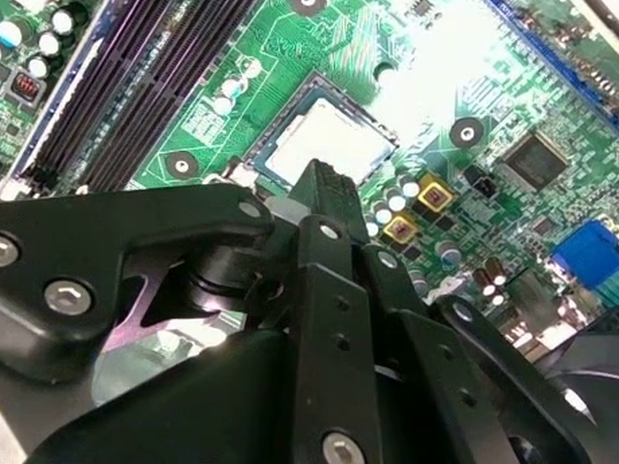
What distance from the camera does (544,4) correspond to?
12.6cm

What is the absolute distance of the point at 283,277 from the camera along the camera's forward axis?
4.31 inches

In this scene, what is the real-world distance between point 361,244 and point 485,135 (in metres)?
0.091

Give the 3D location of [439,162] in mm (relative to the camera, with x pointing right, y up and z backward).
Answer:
(49, 26, -203)

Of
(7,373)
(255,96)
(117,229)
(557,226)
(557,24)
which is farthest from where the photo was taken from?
(557,226)

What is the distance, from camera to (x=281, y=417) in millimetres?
69

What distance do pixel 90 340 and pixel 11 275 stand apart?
0.014m

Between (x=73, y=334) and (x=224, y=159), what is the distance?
13.8 cm

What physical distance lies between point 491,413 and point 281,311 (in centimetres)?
3.9

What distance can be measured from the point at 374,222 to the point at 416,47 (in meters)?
0.067

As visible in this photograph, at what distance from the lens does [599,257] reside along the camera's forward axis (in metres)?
0.207

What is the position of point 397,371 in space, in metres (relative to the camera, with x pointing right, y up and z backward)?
(0.016, -0.025, -0.096)

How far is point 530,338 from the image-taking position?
0.232 metres

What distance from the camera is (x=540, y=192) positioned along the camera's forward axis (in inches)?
8.34

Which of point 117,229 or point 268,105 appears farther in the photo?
point 268,105

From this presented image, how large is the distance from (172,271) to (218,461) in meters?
0.055

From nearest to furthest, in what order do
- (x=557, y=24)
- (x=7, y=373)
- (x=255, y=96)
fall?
1. (x=7, y=373)
2. (x=557, y=24)
3. (x=255, y=96)

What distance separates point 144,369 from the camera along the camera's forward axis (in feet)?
0.657

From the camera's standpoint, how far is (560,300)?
23.0cm

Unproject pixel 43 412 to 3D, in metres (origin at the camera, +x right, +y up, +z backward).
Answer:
(-0.033, -0.023, -0.065)

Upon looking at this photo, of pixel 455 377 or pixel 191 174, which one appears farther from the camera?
pixel 191 174

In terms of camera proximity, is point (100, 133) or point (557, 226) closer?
point (100, 133)

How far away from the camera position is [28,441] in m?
0.061
